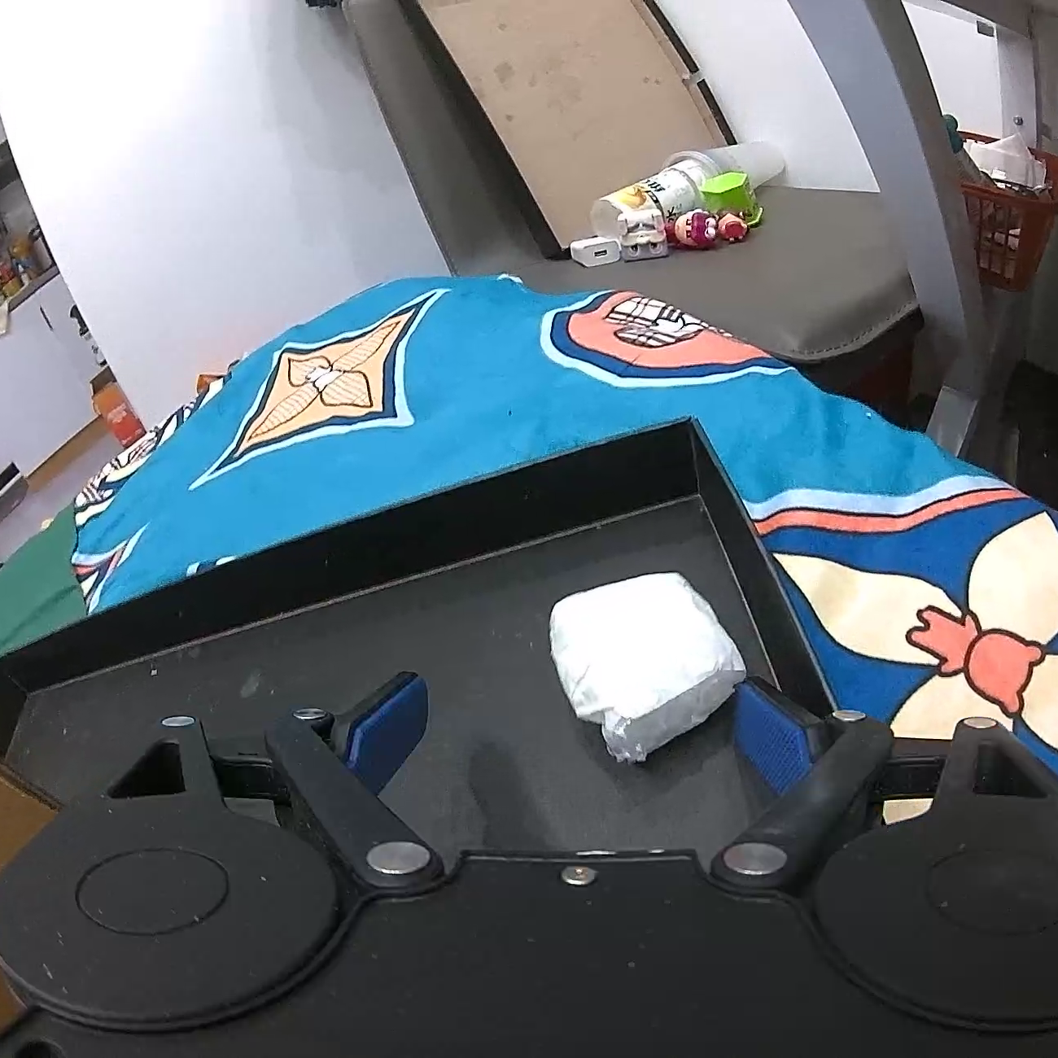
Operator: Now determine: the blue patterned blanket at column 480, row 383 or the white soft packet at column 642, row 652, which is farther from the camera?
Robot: The blue patterned blanket
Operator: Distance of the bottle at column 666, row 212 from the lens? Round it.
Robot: 51 cm
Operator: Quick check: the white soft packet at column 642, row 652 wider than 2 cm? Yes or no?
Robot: Yes
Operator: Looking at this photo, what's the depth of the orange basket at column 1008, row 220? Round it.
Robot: 27 cm
